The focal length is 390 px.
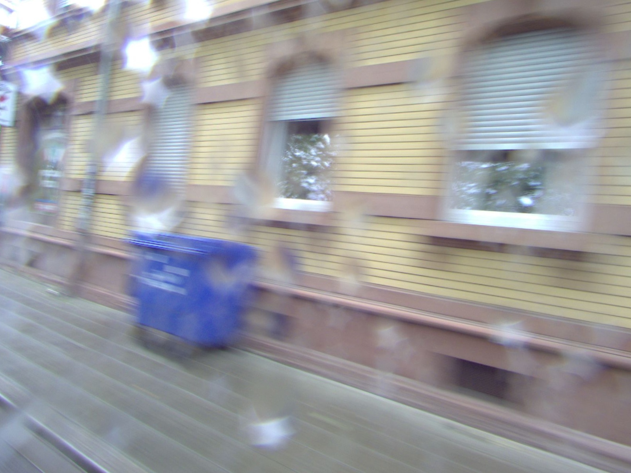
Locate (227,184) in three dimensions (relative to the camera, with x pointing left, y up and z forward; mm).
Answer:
(1198, 682, 5342)

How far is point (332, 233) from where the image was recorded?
4.43 metres

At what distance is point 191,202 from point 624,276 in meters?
5.02

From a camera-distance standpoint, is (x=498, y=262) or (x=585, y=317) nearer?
(x=585, y=317)

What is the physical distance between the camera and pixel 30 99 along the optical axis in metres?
5.78

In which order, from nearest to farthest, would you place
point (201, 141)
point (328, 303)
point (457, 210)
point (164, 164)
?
1. point (457, 210)
2. point (328, 303)
3. point (201, 141)
4. point (164, 164)

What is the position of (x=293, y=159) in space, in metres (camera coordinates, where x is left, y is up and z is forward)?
(0.31, 1.05, 5.52)

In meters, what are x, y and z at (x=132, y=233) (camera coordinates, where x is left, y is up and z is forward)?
(2.95, 0.04, 6.33)

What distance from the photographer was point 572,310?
10.5 feet

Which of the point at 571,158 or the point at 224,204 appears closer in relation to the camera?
the point at 571,158

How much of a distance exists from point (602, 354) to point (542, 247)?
898mm

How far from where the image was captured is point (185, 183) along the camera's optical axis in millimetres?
5735

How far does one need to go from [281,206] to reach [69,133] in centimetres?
508

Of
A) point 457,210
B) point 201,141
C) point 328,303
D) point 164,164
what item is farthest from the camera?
point 164,164

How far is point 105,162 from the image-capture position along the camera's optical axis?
6.93m

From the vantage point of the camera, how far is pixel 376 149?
426cm

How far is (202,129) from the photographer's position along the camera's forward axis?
5.74 m

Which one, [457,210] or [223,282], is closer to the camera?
[457,210]

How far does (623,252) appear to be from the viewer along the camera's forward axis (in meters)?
3.07

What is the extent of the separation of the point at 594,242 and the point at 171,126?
588 cm

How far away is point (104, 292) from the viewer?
646cm

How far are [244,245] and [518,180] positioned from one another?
554cm

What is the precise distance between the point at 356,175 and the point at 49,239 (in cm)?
640
